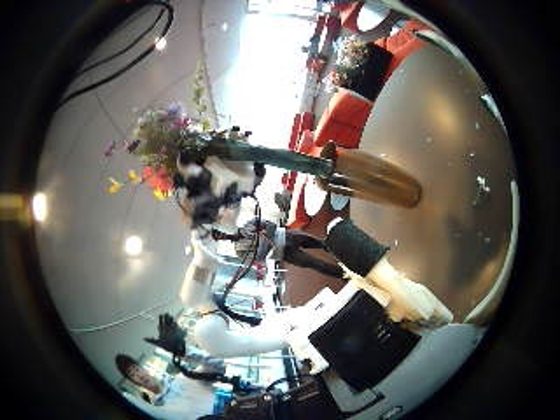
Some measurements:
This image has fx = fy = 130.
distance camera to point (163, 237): 1.73 meters.
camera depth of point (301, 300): 2.56 meters.
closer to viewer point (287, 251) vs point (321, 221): Point (287, 251).
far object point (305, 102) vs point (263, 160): Point (305, 102).
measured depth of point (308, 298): 2.28 meters.
